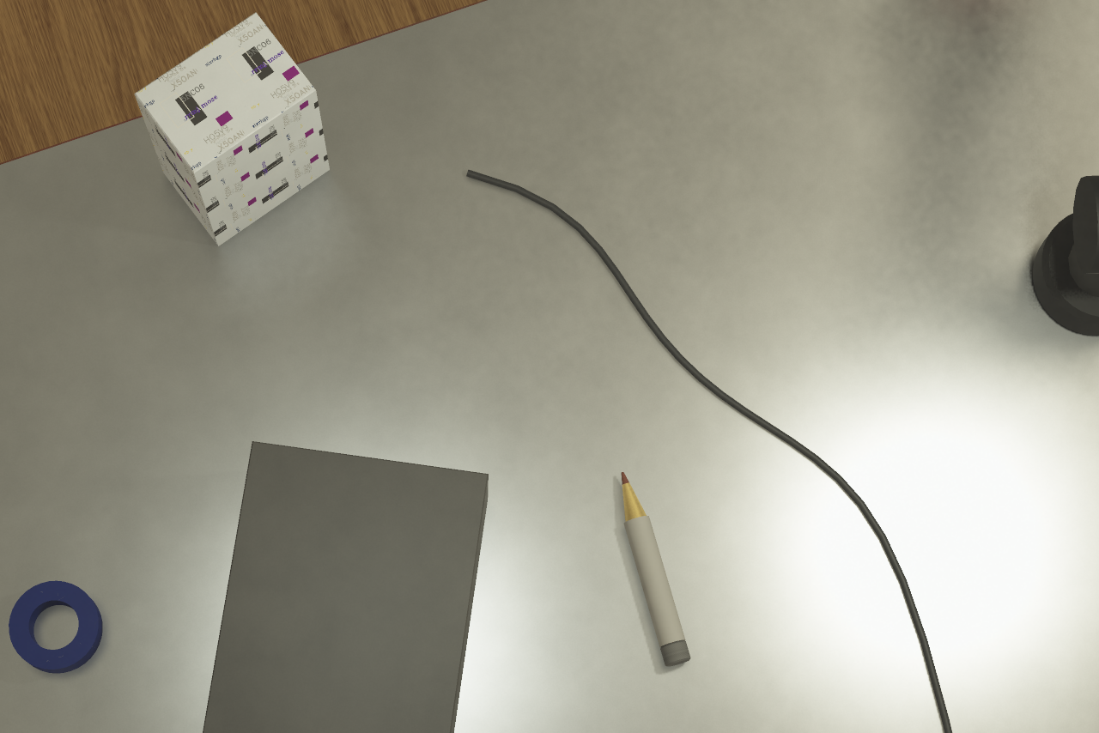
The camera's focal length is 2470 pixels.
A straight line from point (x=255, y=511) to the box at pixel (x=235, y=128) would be 0.24 metres long.
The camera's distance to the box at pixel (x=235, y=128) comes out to 1.54 metres.
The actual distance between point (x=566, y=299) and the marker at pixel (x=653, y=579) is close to 0.20 metres.
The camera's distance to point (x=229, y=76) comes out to 1.55 metres.
